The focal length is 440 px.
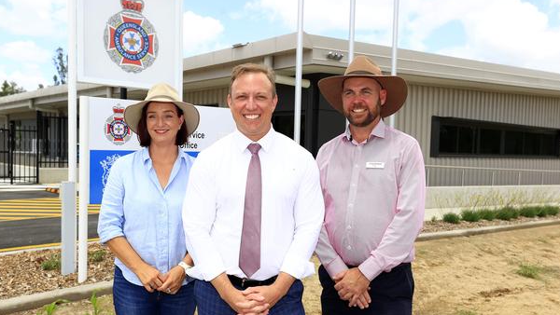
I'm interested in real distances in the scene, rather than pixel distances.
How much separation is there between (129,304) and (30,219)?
8.73m

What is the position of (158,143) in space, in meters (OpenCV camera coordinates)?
(-0.75, -0.08, 2.69)

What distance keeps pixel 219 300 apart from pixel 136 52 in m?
4.00

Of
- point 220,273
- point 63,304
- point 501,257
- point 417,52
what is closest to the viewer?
point 220,273

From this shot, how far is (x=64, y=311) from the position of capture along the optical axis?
4400mm

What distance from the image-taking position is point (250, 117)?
7.42 feet

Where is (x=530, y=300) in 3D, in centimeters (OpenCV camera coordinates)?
(301, 172, 523)

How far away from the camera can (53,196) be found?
14593 mm

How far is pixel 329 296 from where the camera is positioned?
9.37 feet

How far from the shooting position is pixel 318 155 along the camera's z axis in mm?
3012

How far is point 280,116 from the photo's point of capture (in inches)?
543

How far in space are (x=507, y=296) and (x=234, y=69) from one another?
4.84 metres

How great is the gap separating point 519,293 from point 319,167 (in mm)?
4147

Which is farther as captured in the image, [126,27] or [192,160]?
[126,27]

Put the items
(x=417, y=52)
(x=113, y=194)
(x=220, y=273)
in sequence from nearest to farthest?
(x=220, y=273) → (x=113, y=194) → (x=417, y=52)

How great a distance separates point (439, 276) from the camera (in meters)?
6.08

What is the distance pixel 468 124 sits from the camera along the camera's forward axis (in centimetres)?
1516

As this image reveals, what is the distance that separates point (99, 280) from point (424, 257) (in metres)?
4.78

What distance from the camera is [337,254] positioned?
275cm

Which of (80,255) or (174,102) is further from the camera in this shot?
(80,255)

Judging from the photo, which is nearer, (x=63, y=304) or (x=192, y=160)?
(x=192, y=160)

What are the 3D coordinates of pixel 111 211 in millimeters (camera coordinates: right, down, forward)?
(-990, 315, 2561)

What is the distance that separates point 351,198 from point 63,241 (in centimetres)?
412
